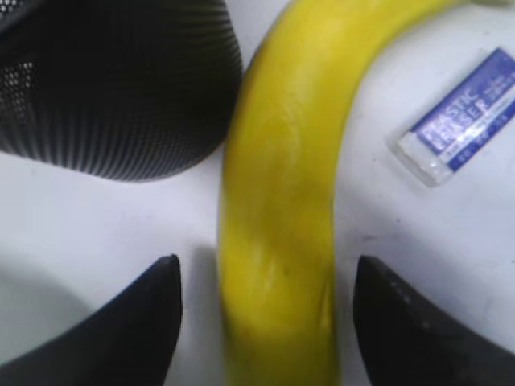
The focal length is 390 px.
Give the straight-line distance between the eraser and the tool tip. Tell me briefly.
Distance from the fingertips to the eraser: 8 cm.

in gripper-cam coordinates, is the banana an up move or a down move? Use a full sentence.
Aiming the end effector at the banana requires, in the camera image, a move up.

